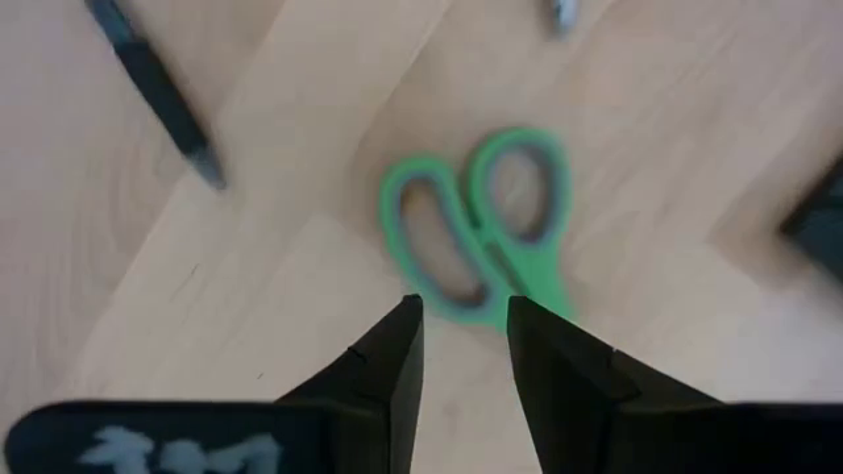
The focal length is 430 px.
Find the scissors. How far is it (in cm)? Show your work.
Location: (519, 274)
Endpoints: (390, 251), (568, 218)
Span in the image = sqrt((568 - 390)^2 + (251 - 218)^2) = 181 px
Real span: about 7.3 cm
Distance from the camera = focal length * real span / span in the image = 430 * 7.3 / 181 = 17.3 cm
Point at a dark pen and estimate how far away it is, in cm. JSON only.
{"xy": [141, 63], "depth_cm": 14.3}
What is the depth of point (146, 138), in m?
0.154
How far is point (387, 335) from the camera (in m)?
0.080
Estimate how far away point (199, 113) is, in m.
0.154
